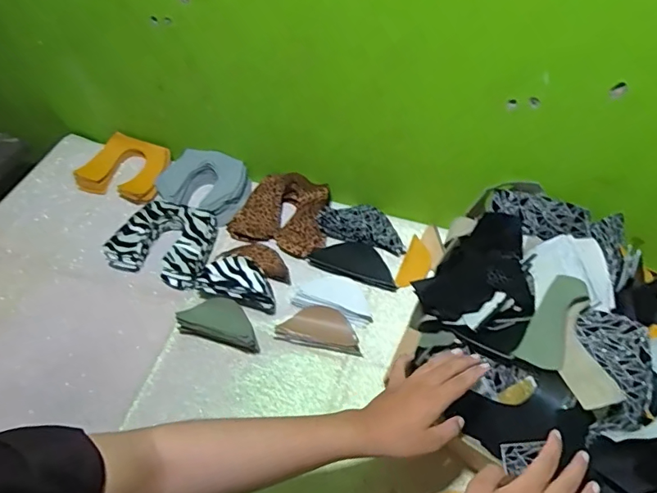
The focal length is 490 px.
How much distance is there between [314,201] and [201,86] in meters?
0.260

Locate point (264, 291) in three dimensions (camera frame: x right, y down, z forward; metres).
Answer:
(-0.092, 0.065, 0.706)

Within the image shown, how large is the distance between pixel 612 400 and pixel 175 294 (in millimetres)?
590

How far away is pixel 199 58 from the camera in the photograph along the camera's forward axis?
0.746 m

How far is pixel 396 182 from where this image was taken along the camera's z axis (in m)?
0.783

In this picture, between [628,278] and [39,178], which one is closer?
[628,278]

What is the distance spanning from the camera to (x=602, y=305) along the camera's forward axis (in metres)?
0.566

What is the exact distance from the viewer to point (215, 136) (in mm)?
871

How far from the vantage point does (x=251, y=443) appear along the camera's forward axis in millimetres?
441

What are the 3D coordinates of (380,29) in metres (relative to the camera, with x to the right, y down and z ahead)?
(0.067, -0.278, 0.631)

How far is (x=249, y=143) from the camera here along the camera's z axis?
0.864 meters

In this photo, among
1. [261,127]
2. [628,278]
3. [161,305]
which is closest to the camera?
[628,278]

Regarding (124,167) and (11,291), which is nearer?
(11,291)

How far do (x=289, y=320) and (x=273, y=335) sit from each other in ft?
0.104

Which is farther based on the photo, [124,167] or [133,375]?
[124,167]

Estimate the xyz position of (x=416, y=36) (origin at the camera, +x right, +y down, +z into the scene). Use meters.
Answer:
(0.110, -0.262, 0.613)

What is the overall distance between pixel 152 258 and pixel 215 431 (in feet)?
1.431

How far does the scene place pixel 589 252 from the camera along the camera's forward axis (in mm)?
631

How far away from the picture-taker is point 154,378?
677 millimetres

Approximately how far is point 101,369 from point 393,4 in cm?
61.4

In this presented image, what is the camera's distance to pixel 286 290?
76.3 cm

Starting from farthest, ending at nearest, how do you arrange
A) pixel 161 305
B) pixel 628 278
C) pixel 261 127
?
pixel 261 127 → pixel 161 305 → pixel 628 278

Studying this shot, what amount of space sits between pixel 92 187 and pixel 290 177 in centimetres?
36.5
